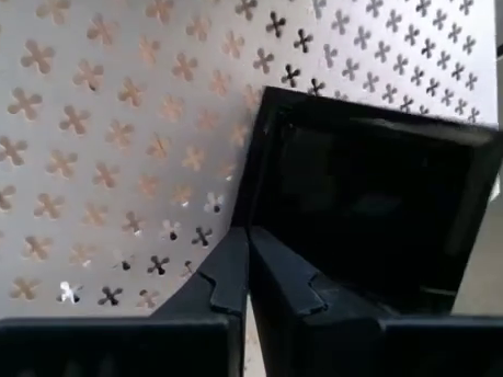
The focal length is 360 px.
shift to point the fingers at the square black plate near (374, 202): Right: 0.039 meters / up: 0.011 meters
